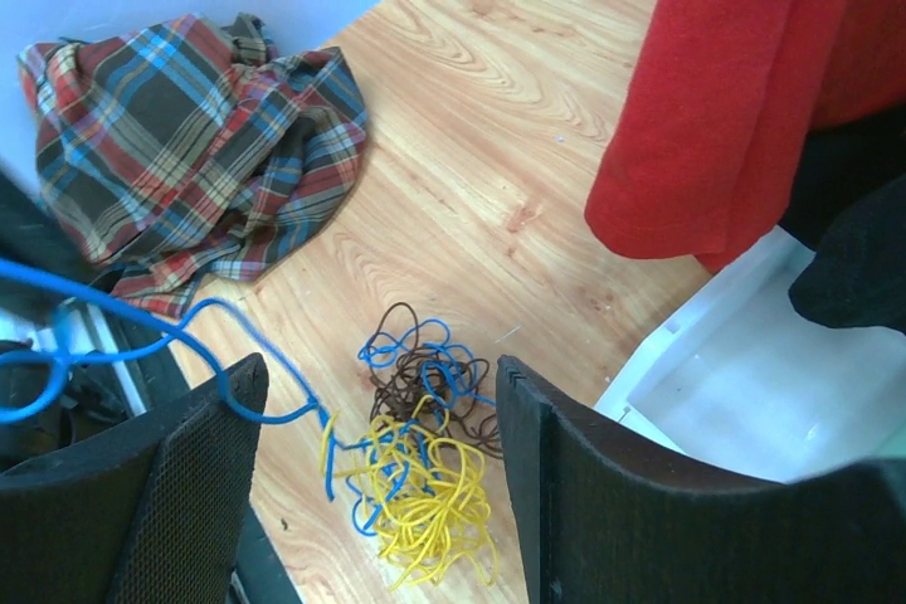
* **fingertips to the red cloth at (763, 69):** 5.9 in
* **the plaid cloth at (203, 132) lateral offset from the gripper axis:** 5.9 in to the left
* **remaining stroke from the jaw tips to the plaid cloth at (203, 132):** 11.1 in
